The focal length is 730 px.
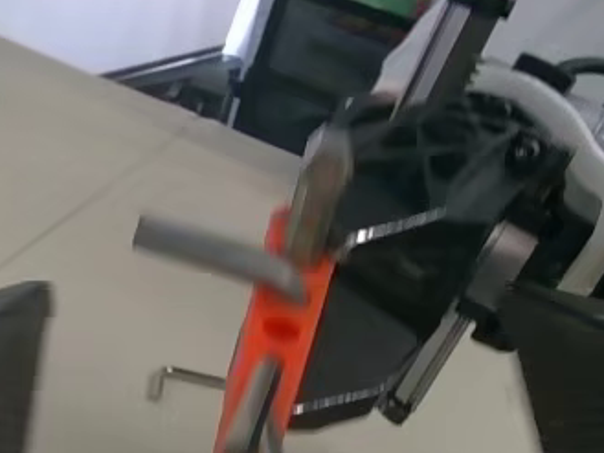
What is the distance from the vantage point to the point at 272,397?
3.95 inches

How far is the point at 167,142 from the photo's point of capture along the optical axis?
0.721m

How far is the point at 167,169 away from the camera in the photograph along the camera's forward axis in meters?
0.658

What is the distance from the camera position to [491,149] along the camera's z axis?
0.154 metres

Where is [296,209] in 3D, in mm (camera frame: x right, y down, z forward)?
(-1, -2, 100)

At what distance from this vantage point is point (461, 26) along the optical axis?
0.508 feet

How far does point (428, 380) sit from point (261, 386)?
0.079 m

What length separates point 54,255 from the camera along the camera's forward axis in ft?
1.527

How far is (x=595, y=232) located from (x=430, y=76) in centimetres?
4.9

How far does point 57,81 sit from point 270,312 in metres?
0.739

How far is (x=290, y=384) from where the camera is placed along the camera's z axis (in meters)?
0.104

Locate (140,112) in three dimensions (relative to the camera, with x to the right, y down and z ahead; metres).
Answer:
(-0.173, -0.123, 0.772)

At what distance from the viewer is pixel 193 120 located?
81.2cm

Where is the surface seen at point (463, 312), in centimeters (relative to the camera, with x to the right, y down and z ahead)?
(3.5, 1.9, 16.5)

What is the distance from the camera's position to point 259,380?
10.2 centimetres

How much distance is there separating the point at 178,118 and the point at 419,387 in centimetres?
66.4
